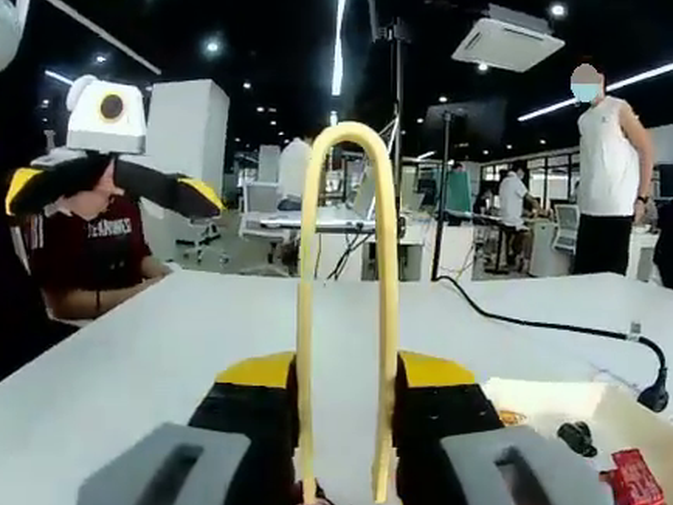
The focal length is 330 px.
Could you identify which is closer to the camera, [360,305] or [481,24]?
[360,305]

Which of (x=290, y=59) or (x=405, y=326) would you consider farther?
(x=290, y=59)

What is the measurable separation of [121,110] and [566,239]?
388.5 cm

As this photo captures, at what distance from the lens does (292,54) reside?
378.7 centimetres

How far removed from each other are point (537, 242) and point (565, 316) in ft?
12.520

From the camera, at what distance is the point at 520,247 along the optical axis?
4.049 m

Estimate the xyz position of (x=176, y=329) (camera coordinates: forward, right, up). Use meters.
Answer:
(0.371, -0.201, -0.102)

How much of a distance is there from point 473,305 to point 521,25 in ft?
9.388

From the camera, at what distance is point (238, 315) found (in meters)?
0.445

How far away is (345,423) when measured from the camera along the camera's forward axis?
0.236 meters

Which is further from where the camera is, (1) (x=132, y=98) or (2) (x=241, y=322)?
(2) (x=241, y=322)

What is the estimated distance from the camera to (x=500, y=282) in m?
0.696

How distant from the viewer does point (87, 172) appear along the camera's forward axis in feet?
0.746

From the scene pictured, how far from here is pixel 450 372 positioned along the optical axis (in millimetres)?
93

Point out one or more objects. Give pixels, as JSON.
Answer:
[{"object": "box", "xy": [652, 434]}]

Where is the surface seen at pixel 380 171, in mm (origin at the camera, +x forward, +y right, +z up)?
(90, 12, 23)

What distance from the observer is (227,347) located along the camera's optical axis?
34.8 centimetres

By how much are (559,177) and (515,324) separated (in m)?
5.435
